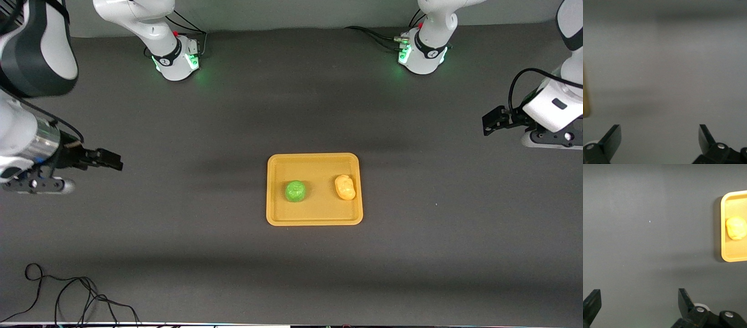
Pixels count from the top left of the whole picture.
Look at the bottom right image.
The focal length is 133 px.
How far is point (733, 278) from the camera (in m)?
0.56
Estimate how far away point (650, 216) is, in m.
0.52
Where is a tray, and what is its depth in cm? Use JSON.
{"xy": [724, 234], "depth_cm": 50.2}
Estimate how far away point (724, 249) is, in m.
0.51
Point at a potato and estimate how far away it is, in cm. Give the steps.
Pixel: (736, 228)
Edges: (734, 216), (739, 239)
Apparent size = sqrt((739 - 734)^2 + (239 - 216)^2) = 24 px
Actual size: about 9.0 cm
Distance = focal length * actual size / apparent size = 133 * 9.0 / 24 = 49.9 cm
